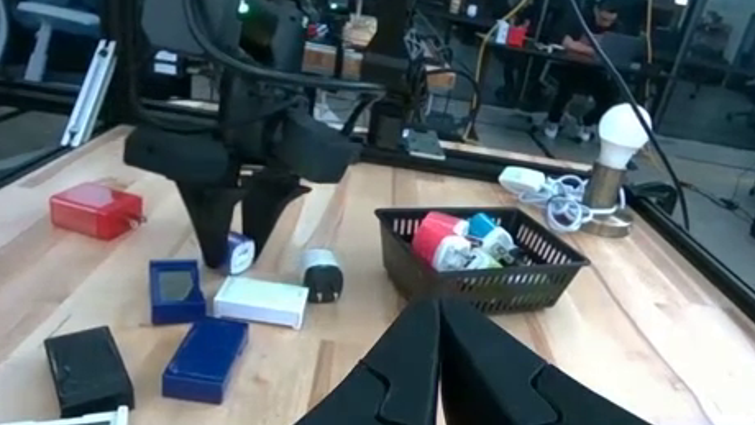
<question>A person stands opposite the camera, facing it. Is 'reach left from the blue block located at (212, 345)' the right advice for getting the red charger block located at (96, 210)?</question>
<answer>no</answer>
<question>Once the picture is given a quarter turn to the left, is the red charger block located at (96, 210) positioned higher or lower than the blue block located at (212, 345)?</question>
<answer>lower</answer>
